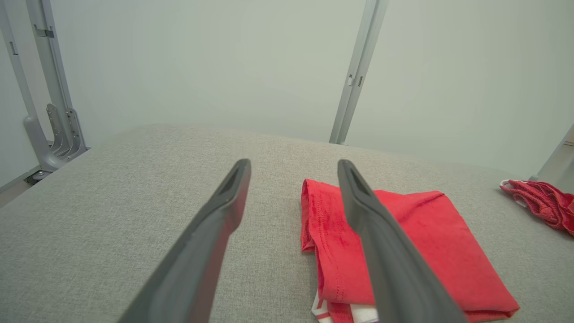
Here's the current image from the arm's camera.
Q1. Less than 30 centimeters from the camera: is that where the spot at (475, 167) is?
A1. No.

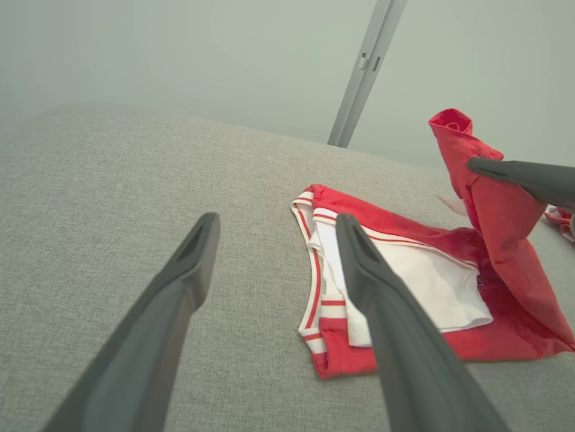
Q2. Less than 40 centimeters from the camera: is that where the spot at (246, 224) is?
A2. Yes.

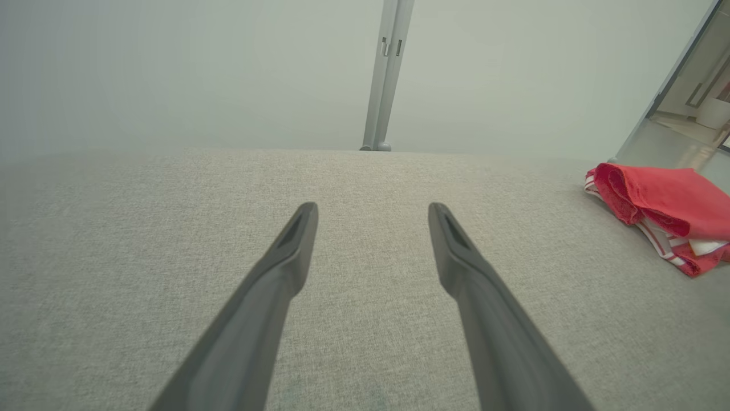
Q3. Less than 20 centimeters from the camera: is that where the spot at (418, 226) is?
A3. No.

